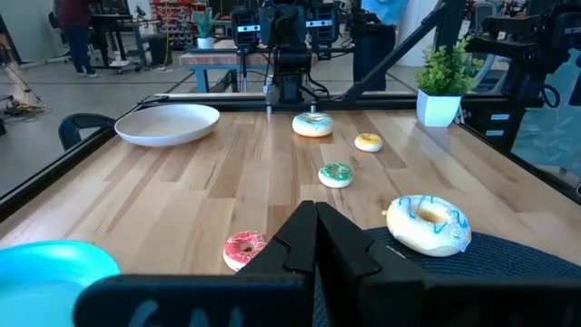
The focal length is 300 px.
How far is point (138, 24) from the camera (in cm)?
449.3
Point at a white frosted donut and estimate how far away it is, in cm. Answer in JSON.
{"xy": [428, 225], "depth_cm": 29.1}
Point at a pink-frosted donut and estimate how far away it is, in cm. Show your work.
Pixel: (247, 243)
Endpoints: (226, 262), (257, 231)
Span in pixels = √((257 - 226)² + (262 - 231)²) = 44 px
Actual span ≈ 4.5 cm
Depth = focal length · actual span / span in pixels = 300 · 4.5 / 44 = 30.7 cm
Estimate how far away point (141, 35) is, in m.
4.70
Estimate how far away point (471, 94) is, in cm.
76.3
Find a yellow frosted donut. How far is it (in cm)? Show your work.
Pixel: (368, 141)
Endpoints: (355, 142), (381, 142)
Span in pixels = 381 - 355 = 26 px
Actual span ≈ 4.6 cm
Depth = focal length · actual span / span in pixels = 300 · 4.6 / 26 = 53.1 cm
